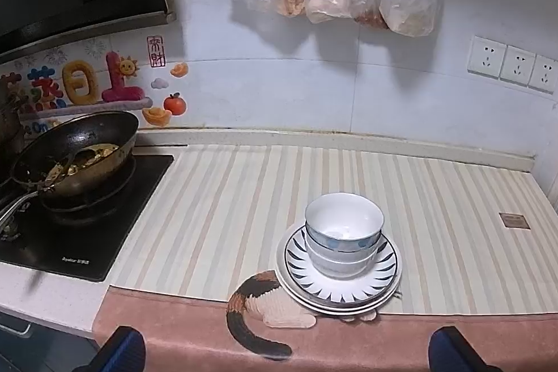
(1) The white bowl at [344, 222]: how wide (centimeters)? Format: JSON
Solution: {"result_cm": 11.4}
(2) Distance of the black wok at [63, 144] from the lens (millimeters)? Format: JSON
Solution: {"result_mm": 740}
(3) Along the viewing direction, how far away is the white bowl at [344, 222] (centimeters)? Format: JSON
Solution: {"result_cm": 52.7}
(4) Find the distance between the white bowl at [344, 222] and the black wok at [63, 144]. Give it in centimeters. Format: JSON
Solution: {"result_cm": 71.1}
